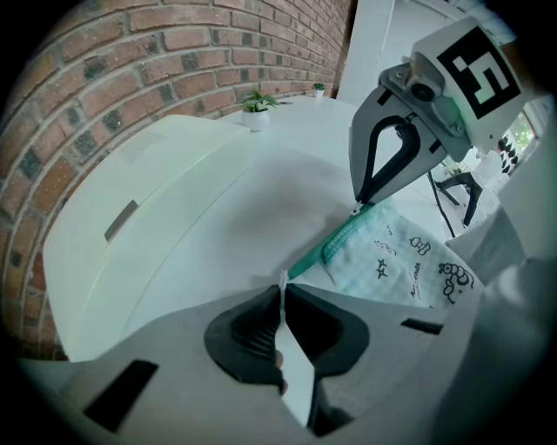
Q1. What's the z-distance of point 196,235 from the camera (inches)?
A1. Roughly 5.0 in.

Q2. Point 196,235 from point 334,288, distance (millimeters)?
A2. Estimated: 147 mm.

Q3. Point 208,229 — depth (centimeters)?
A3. Approximately 13.3 cm.

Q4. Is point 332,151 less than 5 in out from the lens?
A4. no

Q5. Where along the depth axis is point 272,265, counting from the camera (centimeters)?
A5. About 11.9 cm from the camera.

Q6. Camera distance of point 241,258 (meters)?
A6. 0.121 m, roughly.

